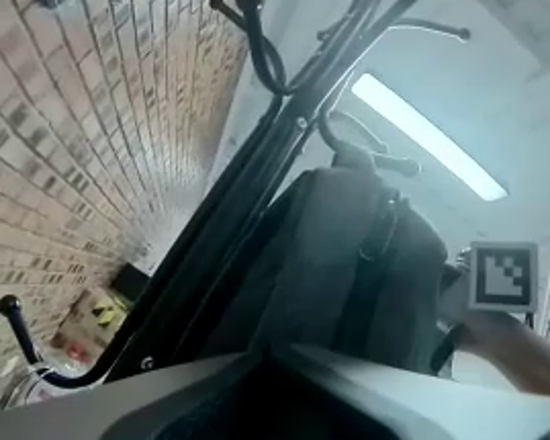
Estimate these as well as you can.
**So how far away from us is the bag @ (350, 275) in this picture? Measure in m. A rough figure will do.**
0.14 m

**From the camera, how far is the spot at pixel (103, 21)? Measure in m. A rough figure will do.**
0.50 m

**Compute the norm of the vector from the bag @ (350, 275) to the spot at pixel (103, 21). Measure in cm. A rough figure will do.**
67 cm

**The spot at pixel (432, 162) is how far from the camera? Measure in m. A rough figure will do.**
2.25 m

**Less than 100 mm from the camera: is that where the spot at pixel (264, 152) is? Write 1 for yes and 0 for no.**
0

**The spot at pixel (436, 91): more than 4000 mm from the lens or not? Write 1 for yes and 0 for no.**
0

